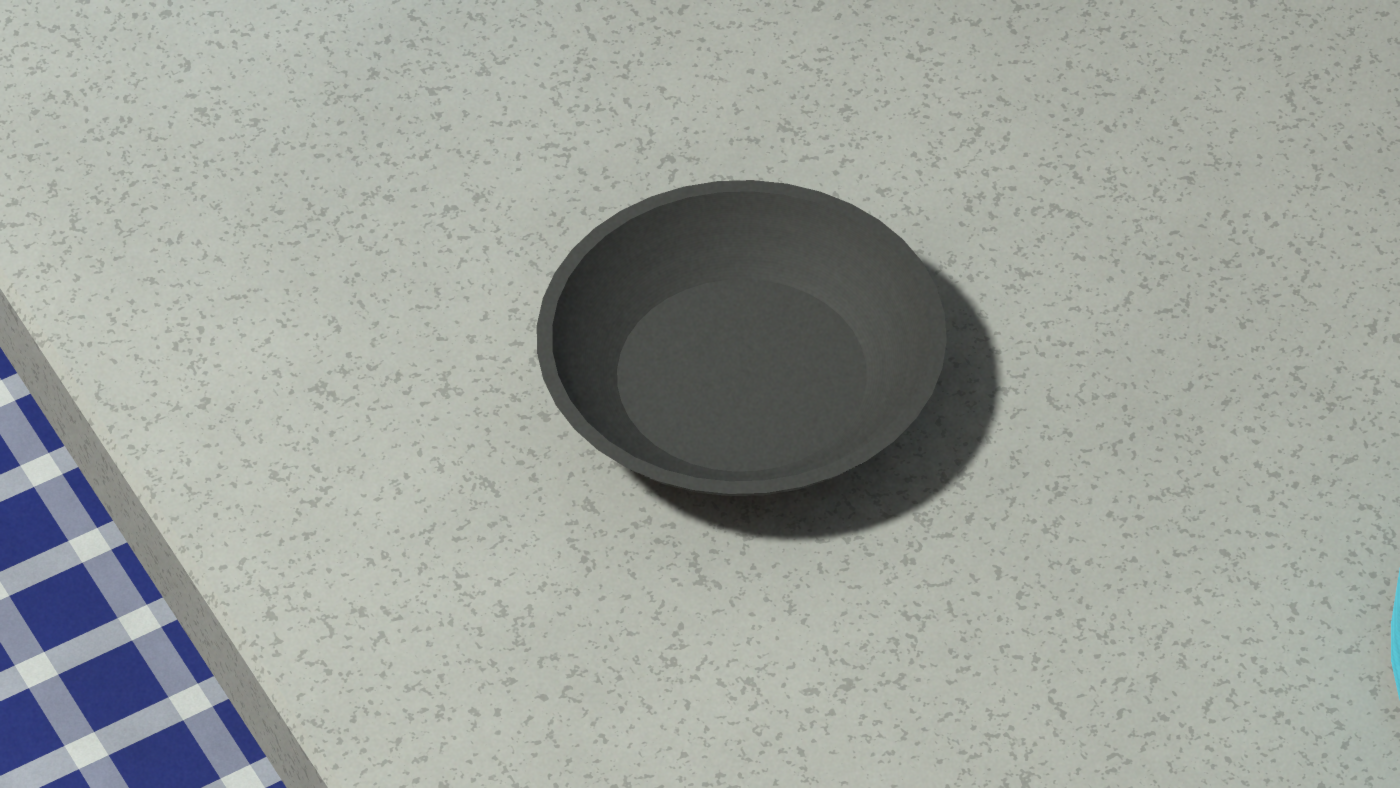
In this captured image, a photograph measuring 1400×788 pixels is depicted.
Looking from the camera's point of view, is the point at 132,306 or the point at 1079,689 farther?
the point at 132,306

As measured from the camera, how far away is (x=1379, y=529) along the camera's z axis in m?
0.923

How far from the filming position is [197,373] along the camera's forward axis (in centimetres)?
95.1

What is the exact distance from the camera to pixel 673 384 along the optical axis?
0.943 meters

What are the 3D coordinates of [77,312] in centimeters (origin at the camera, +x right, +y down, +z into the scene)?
(-12.3, -1.6, 96.2)

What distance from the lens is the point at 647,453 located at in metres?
0.928

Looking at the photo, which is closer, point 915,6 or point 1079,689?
point 1079,689

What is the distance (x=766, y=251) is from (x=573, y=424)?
0.208 ft

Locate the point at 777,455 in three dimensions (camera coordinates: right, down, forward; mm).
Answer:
(15, 12, 931)

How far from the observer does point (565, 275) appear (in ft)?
3.098

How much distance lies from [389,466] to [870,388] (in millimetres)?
94

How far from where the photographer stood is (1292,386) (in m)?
0.945

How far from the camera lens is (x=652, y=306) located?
0.955 meters

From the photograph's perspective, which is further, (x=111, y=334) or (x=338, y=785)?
(x=111, y=334)

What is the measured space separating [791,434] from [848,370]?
0.019 m

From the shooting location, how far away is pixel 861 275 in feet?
3.124

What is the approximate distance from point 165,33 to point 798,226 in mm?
146
